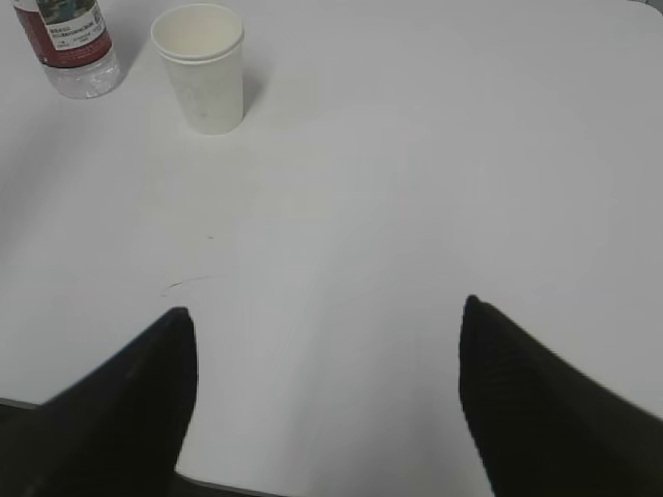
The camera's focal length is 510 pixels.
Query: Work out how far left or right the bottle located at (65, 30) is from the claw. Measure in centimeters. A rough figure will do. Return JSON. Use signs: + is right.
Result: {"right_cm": -21}
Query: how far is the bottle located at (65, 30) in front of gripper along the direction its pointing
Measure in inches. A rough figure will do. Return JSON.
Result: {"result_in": 14}
